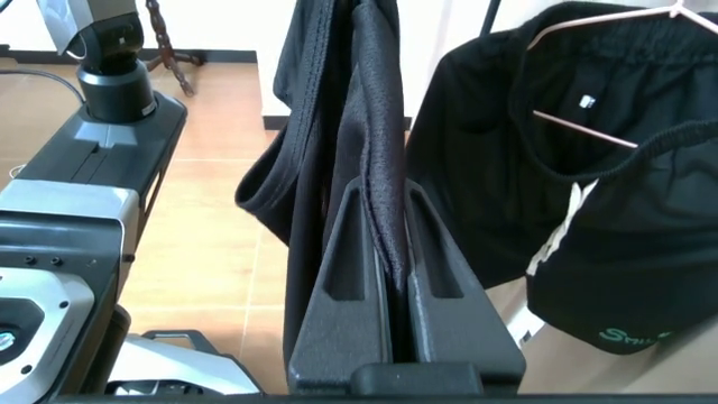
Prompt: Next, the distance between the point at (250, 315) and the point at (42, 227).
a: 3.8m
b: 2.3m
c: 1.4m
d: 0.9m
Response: d

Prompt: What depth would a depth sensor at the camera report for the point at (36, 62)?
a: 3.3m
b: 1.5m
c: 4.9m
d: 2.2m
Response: d

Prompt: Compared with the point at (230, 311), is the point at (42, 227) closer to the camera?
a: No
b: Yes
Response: b

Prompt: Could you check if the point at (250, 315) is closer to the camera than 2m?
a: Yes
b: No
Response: a

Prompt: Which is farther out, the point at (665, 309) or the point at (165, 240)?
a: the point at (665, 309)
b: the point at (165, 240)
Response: b

